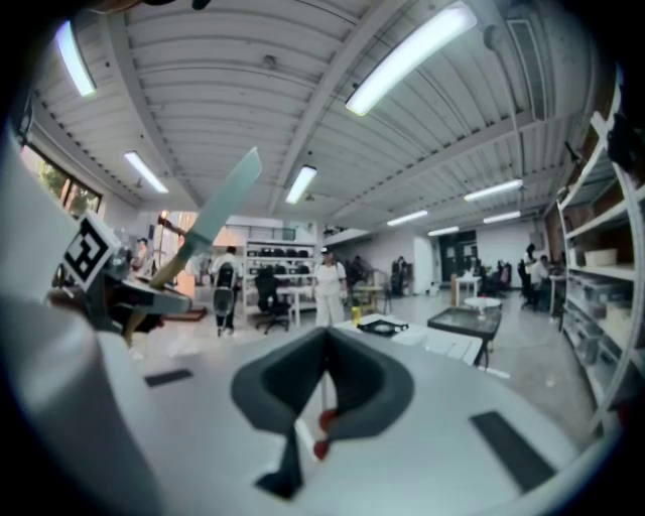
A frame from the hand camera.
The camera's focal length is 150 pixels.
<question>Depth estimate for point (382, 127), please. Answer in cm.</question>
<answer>156</answer>
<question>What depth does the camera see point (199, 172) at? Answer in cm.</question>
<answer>213</answer>
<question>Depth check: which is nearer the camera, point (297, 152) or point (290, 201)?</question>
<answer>point (297, 152)</answer>
